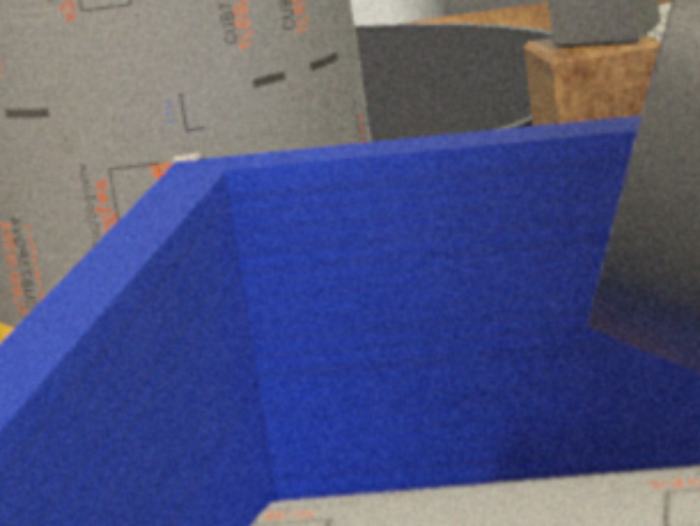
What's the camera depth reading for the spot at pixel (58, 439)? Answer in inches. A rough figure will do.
14
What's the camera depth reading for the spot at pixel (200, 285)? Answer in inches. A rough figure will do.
17
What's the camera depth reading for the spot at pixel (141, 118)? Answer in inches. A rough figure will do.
19
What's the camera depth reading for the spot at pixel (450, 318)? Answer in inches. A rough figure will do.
18
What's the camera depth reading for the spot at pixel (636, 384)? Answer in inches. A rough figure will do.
18
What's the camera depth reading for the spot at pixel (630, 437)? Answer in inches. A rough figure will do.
18
